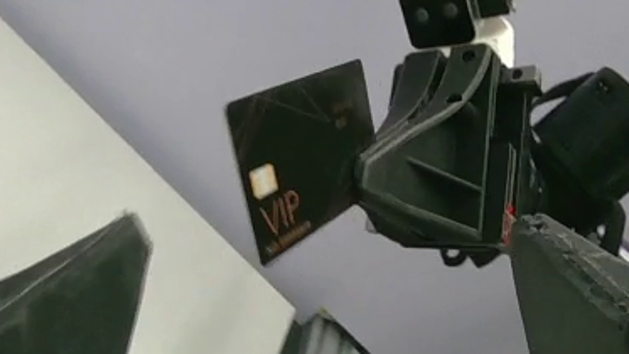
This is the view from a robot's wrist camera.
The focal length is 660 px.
(1) Compared with the jaws, is the black VIP card at (299, 132) on the left or the right?
(a) right
(b) left
Solution: b
(2) How much further along its pointing direction must the tool tip go to reach the level of the black VIP card at (299, 132)?
(a) 66.8 centimeters
(b) 15.5 centimeters
(c) 7.5 centimeters
(d) 32.2 centimeters
Solution: c
